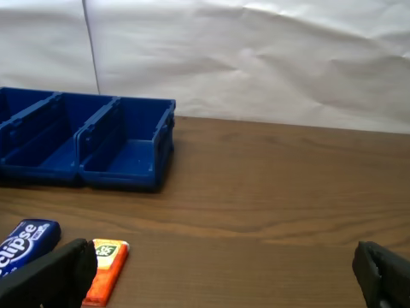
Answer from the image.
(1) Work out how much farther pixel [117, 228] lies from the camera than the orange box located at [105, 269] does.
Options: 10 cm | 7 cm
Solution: 7 cm
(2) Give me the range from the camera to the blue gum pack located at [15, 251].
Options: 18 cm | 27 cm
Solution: 27 cm
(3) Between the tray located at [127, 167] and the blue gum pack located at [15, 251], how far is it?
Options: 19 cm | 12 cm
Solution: 19 cm
